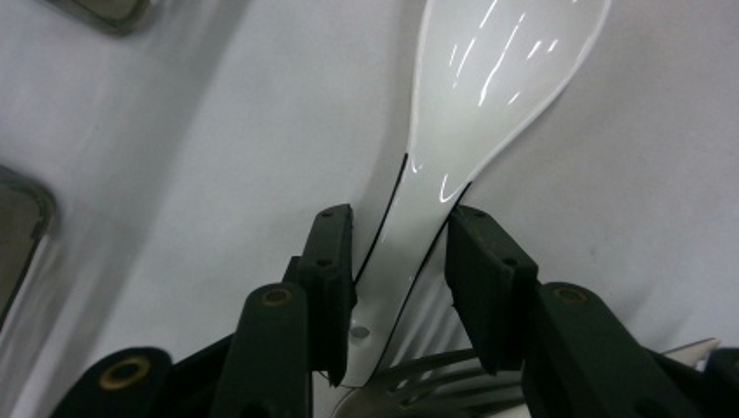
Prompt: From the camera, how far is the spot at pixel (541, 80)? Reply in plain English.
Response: The spot at pixel (541, 80) has a depth from the camera of 0.088 metres.

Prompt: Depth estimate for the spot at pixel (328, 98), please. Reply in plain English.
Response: Relative to the camera, the spot at pixel (328, 98) sits at a depth of 0.110 metres.

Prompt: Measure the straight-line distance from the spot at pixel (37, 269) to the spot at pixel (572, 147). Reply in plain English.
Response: distance from the spot at pixel (37, 269) to the spot at pixel (572, 147) is roughly 0.162 metres

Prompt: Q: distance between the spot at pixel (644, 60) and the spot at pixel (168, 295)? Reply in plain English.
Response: Measured point to point, the spot at pixel (644, 60) and the spot at pixel (168, 295) are 0.157 metres apart.

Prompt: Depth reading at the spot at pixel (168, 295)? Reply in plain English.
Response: The range from the camera to the spot at pixel (168, 295) is 0.112 metres.

